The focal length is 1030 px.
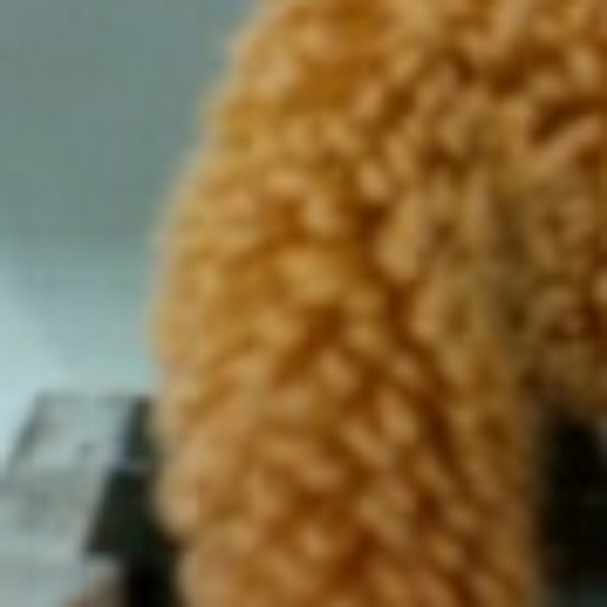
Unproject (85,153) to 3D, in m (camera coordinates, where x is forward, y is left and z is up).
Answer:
(0.082, 0.017, 0.012)

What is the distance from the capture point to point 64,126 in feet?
0.266

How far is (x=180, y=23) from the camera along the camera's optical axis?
0.076 metres

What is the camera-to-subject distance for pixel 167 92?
7.9cm

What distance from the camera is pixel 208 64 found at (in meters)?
0.077

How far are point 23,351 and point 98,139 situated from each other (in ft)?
0.070

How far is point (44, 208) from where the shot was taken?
0.277ft

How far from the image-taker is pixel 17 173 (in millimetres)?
84

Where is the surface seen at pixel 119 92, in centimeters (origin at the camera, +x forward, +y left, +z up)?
(7.9, 1.4, 1.6)

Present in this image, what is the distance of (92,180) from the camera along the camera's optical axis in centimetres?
8.3

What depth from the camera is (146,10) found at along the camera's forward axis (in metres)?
0.076

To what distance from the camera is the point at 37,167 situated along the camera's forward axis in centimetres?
8.3

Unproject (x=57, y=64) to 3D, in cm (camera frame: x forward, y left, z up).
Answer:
(7.9, 1.8, 1.8)

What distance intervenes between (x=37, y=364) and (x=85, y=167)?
0.064 feet
